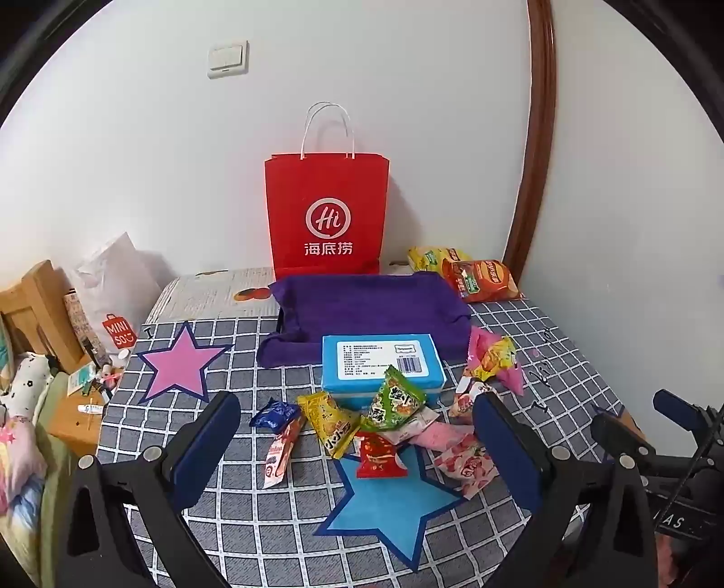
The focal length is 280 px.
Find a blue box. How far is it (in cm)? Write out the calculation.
Position in the image: (355, 362)
Opposite edges: (322, 373), (443, 370)
Apparent span = sqrt((443 - 322)**2 + (373 - 370)**2) = 121 px
Real span ~ 15.5 cm
Distance from the camera = focal length * real span / apparent span = 280 * 15.5 / 121 = 35.9 cm
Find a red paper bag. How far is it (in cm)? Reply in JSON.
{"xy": [325, 201], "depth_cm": 47.6}
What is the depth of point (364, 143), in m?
0.53
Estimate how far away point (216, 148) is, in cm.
46.2
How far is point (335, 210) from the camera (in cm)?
49.0
